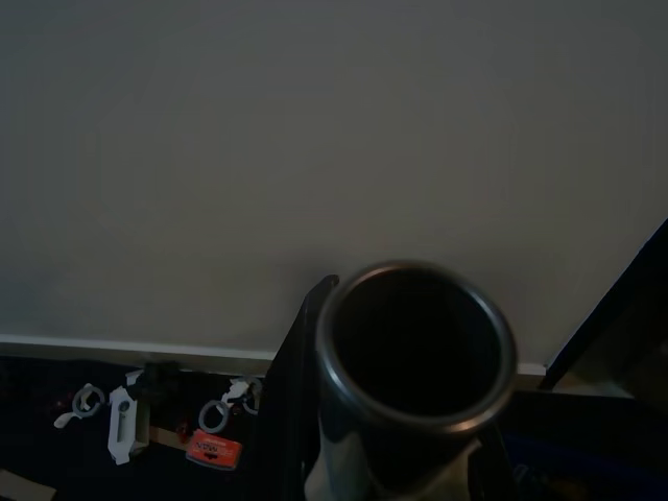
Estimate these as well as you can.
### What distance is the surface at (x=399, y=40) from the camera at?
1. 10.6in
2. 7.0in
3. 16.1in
1

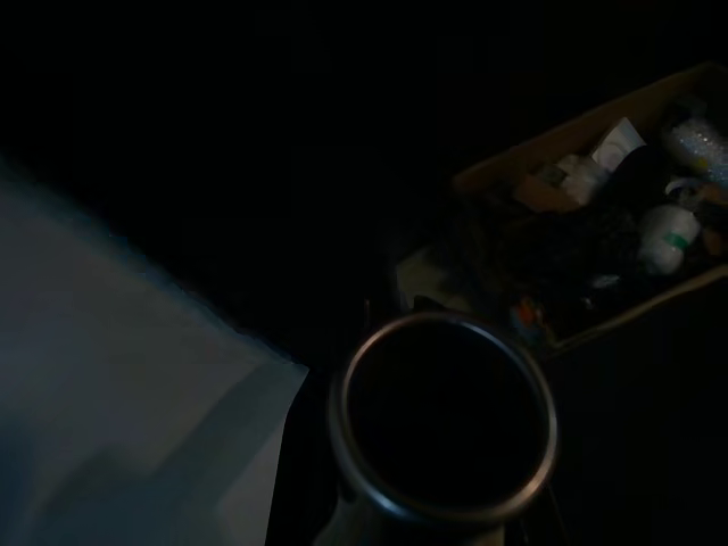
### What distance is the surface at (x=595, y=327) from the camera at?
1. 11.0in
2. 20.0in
2

